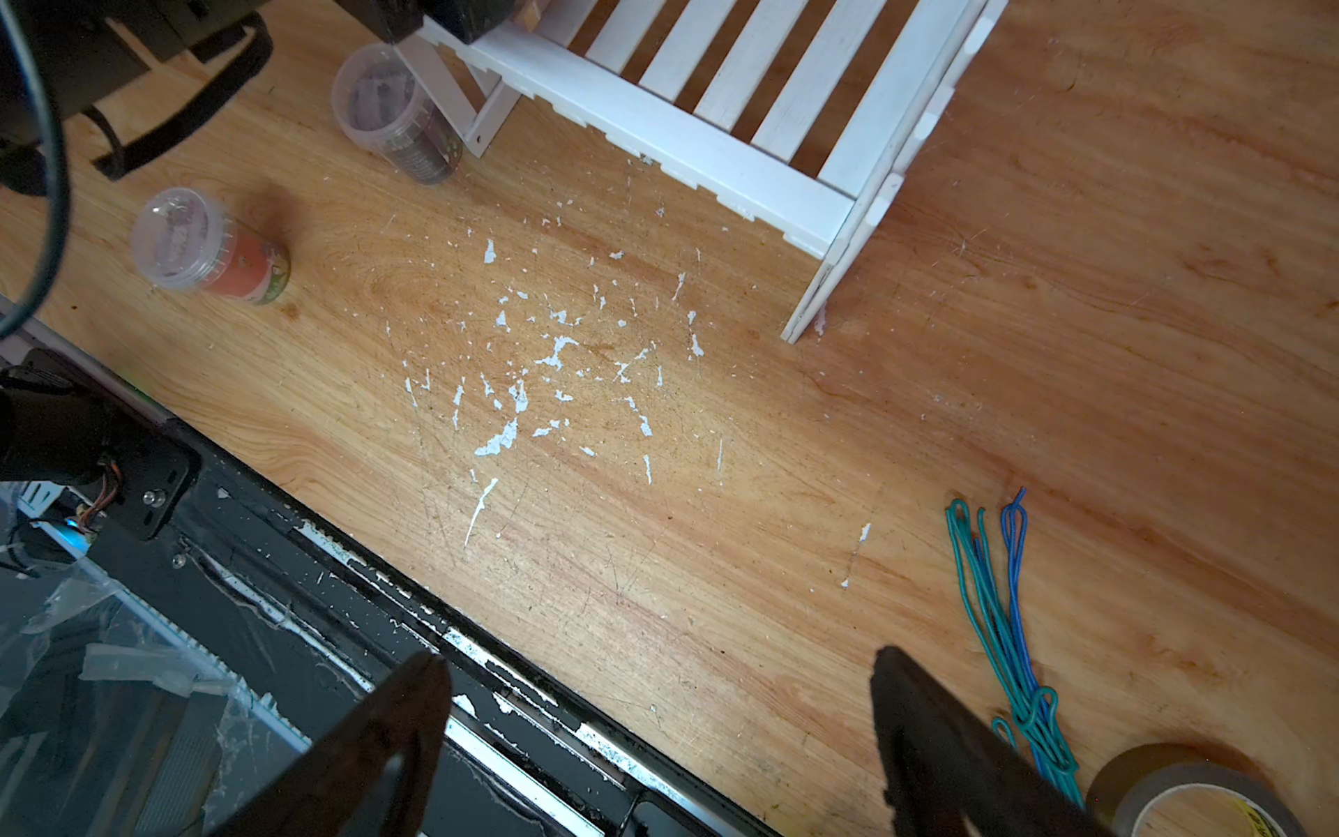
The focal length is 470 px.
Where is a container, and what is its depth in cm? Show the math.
Location: (388, 114)
Opposite edges: (359, 146), (426, 95)
Apparent span = √((426 - 359)² + (146 - 95)²) = 84 px
True span ≈ 5.7 cm
Depth = focal length · true span / apparent span = 470 · 5.7 / 84 = 31.9 cm
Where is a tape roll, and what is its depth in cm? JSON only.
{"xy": [1151, 771], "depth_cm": 25.8}
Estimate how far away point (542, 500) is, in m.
0.338
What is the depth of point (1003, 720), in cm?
27.9
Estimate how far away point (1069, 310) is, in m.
0.308
